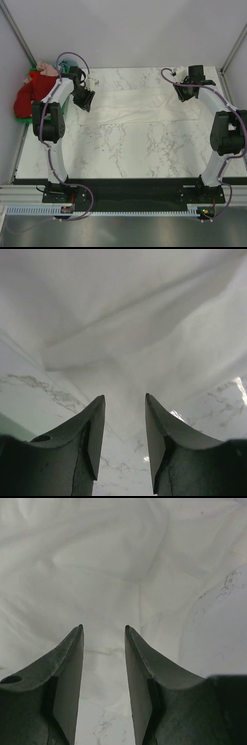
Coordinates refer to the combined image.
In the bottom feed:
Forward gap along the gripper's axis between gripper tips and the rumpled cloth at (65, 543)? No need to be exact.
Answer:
Around 10 cm to go.
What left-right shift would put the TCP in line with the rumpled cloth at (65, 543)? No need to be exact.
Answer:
Close to 4 cm to the left.
